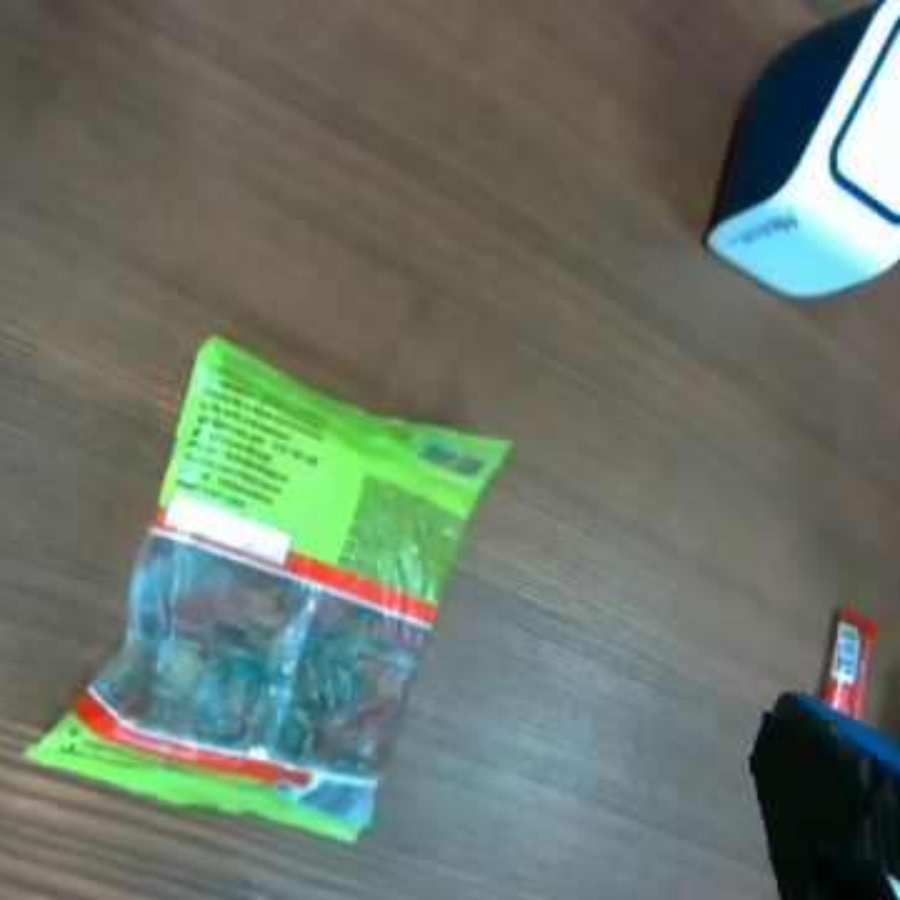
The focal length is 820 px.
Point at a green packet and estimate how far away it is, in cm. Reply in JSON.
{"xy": [283, 601], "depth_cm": 29.9}
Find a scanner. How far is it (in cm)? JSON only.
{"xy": [883, 126], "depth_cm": 37.8}
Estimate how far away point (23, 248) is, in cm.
28.9
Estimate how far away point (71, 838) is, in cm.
29.5
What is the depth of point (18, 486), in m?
0.288
